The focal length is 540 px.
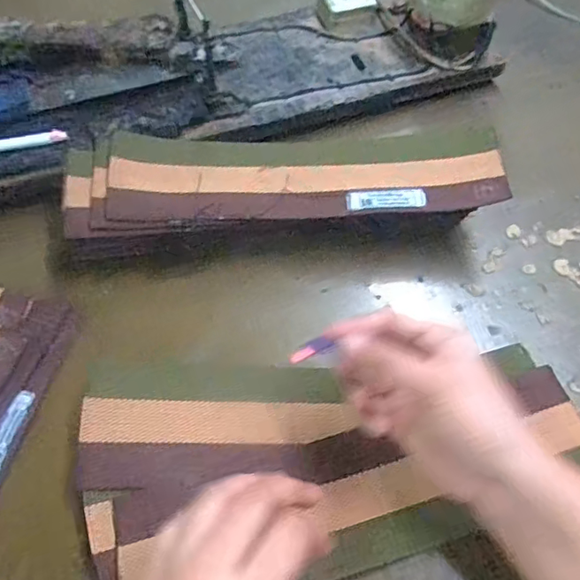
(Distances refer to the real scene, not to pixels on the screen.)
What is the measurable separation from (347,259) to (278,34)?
0.264 meters

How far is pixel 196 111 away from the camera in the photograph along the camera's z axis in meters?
0.449

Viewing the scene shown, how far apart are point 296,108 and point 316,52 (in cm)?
8.2

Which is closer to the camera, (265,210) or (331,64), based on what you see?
(265,210)

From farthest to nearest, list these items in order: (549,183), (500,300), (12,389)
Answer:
(549,183)
(500,300)
(12,389)

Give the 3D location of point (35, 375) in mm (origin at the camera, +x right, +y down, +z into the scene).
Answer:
(-171, 57, 363)

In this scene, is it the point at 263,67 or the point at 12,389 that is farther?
the point at 263,67

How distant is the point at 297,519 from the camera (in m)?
0.245

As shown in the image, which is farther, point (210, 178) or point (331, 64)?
point (331, 64)

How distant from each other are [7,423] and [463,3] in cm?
48.1

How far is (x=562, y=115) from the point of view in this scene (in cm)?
50.3

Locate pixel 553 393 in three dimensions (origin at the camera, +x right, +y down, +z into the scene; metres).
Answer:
(0.169, 0.066, 0.346)

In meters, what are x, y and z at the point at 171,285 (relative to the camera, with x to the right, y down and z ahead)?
(-0.087, -0.004, 0.394)

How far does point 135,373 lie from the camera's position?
38.3cm

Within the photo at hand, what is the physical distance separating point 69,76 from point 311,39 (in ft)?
0.746

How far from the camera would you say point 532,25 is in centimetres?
56.9

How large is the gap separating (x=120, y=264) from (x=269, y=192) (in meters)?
0.120

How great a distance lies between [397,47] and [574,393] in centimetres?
34.7

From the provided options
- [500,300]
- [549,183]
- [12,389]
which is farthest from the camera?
[549,183]

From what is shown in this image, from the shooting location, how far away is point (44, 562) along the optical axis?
31.5 cm

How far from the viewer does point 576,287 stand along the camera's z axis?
1.322 ft

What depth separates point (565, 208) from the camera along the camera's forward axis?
44.7 centimetres

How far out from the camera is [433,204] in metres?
0.386
